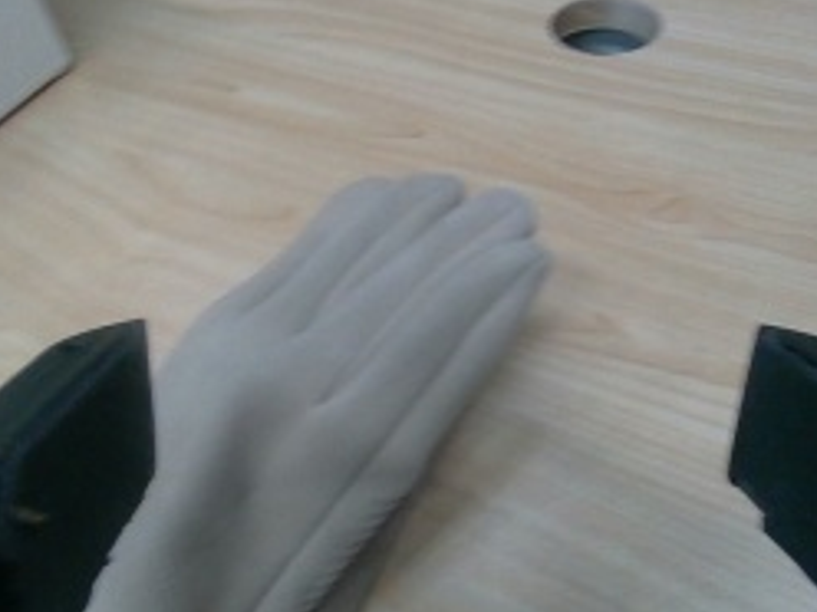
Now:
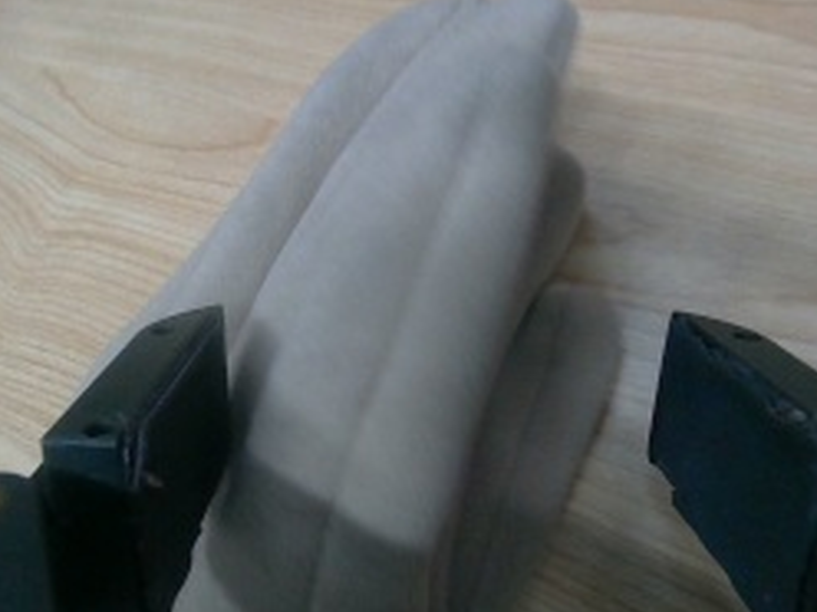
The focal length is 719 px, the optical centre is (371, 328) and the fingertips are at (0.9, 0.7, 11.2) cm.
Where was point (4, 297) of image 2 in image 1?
[95, 293]
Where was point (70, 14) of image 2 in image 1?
[139, 117]
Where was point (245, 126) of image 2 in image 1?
[273, 208]
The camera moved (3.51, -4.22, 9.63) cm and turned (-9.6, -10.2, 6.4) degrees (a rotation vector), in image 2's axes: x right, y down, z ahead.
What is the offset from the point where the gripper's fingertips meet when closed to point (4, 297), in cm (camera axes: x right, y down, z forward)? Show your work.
In image 1: (95, 293)
Lens distortion: small
With the camera's turn undone = (95, 293) rotated by (9.6, 10.2, -6.4) degrees = (222, 198)
Disparity in x = 222 - 4 = 218 px
Pixels from centre = 222 - 371 = -149 px
Depth = (focal length · move right - pixels from centre · move ahead) / disparity = (719 · 3.51 - (-149) · 9.63) / 218 = (2523.69 - (-1434.87)) / 218 = 3958.56 / 218 = 18.2 cm
Right of the camera = (x - centre x) · depth / focal length = (4 - 371) · 18.2 / 719 = -9.3 cm
Down from the camera = (y - centre y) · depth / focal length = (297 - 328) · 18.2 / 719 = -0.8 cm
From the fingertips = (right, down, depth) - fingertips = (-9.3, -0.8, 18.2) - (0.9, 0.7, 11.2) = (-10.2, -1.5, 7.0) cm
Is that point where the fingertips would close? no
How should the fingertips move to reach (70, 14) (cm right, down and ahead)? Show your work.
In image 1: (139, 117)
Lens distortion: small
With the camera's turn undone = (139, 117) rotated by (9.6, 10.2, -6.4) degrees = (235, 12)
Disparity in x = 235 - 70 = 165 px
Pixels from centre = 235 - 371 = -136 px
Depth = (focal length · move right - pixels from centre · move ahead) / disparity = (719 · 3.51 - (-136) · 9.63) / 165 = (2523.69 - (-1309.68)) / 165 = 3833.37 / 165 = 23.2 cm
Right of the camera = (x - centre x) · depth / focal length = (70 - 371) · 23.2 / 719 = -9.7 cm
Down from the camera = (y - centre y) · depth / focal length = (14 - 328) · 23.2 / 719 = -10.1 cm
From the fingertips = (right, down, depth) - fingertips = (-9.7, -10.1, 23.2) - (0.9, 0.7, 11.2) = (-10.6, -10.8, 12.0) cm
Is that point where the fingertips would close? no
